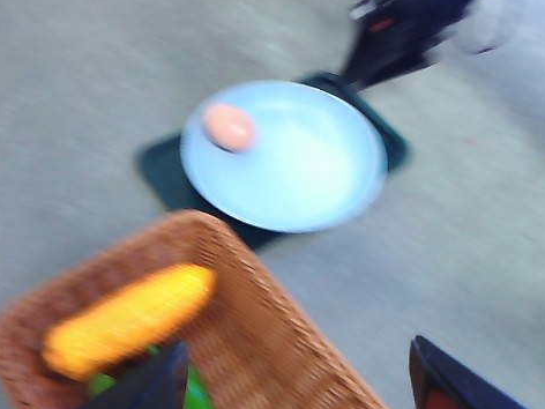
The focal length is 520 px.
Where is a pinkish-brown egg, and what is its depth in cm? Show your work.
Position in the image: (229, 126)
Endpoints: (204, 111), (252, 141)
Size in the image = sqrt((252 - 204)^2 + (141 - 111)^2) = 57 px
Real size ≈ 5.9 cm
Depth = focal length * real size / size in the image = 520 * 5.9 / 57 = 53.8 cm
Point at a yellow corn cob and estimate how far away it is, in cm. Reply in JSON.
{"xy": [129, 321], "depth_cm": 40.0}
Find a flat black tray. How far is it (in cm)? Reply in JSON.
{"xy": [159, 163], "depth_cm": 55.6}
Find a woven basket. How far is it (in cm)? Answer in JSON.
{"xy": [268, 354], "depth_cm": 43.5}
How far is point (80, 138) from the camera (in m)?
0.567
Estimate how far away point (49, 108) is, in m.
0.586
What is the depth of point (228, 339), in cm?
44.9
